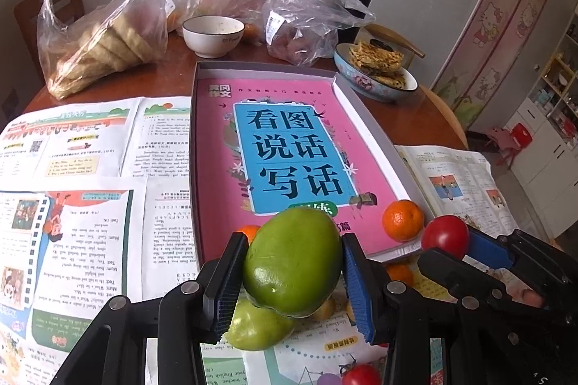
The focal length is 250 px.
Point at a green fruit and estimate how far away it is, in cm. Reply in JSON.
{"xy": [293, 262], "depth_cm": 9.4}
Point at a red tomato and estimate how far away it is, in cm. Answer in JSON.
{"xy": [446, 232], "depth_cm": 12.0}
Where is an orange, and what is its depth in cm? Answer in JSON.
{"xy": [402, 219], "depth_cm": 21.9}
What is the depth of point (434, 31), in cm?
120.1
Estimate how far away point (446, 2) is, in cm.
103.7
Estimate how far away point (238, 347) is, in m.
0.14
